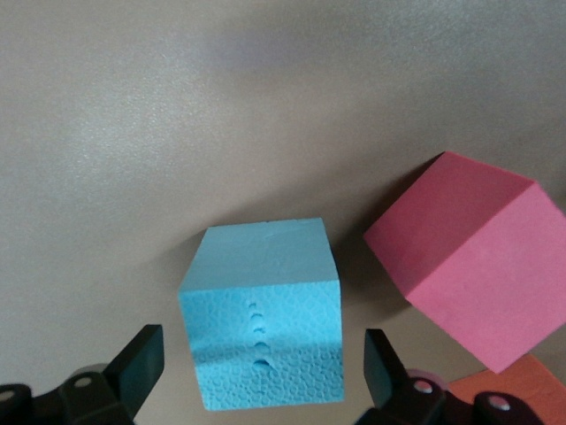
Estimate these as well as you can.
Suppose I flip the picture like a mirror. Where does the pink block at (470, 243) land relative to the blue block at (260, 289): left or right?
left
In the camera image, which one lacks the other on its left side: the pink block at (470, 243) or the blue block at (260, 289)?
the blue block
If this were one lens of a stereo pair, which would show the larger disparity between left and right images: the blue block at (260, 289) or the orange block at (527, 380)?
the blue block
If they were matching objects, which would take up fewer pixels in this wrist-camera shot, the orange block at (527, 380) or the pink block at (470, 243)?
the orange block
